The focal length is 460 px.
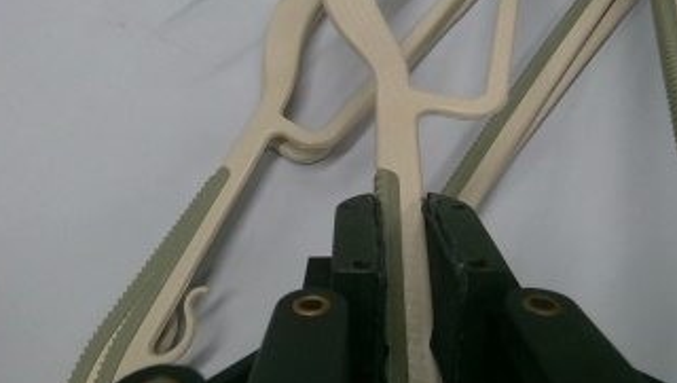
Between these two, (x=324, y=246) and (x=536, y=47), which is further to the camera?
(x=536, y=47)

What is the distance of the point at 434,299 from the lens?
0.285 feet

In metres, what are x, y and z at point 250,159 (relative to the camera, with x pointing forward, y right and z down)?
(0.174, -0.033, -0.012)

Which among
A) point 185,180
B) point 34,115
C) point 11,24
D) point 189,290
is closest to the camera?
point 189,290

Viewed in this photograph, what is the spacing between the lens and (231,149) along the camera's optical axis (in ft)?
0.588

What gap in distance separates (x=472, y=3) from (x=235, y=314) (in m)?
0.165

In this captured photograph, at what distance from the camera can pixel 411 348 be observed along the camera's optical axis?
84 mm

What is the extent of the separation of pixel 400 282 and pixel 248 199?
0.307 feet

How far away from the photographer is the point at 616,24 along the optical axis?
0.618 feet

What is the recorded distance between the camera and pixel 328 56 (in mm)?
201

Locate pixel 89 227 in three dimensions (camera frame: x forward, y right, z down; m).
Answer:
(0.175, -0.094, 0.014)

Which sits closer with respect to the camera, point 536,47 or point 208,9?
point 536,47

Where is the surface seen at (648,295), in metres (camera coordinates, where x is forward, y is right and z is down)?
(0.137, 0.096, 0.032)

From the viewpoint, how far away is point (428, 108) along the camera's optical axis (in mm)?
122

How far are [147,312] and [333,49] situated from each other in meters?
0.129

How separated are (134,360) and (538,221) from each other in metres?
0.132

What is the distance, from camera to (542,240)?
150 millimetres

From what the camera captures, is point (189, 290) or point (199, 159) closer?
point (189, 290)

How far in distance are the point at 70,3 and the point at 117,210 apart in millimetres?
132

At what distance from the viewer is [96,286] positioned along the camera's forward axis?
0.536ft

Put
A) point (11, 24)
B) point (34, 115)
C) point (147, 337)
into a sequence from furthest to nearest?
1. point (11, 24)
2. point (34, 115)
3. point (147, 337)

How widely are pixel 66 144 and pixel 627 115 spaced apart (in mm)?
224

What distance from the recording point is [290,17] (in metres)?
0.207
